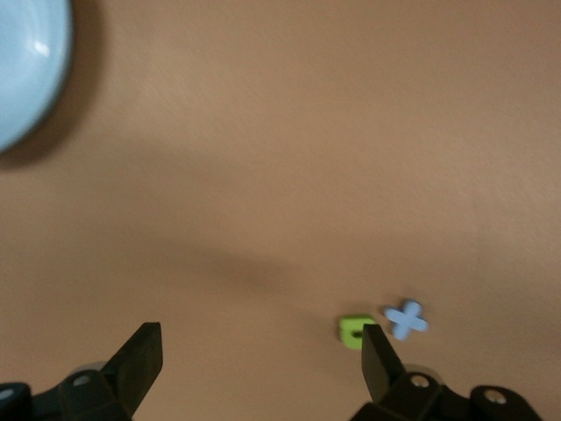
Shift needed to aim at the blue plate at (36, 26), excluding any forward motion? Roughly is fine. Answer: The move is 167 mm to the left and 189 mm up.
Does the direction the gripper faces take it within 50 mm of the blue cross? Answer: nope
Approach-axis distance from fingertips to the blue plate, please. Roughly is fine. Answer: 95 mm ahead.
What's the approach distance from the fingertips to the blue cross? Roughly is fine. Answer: 76 mm from the fingertips.
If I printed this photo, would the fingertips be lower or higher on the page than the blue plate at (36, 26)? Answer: In the photo, the fingertips appear lower than the blue plate at (36, 26).
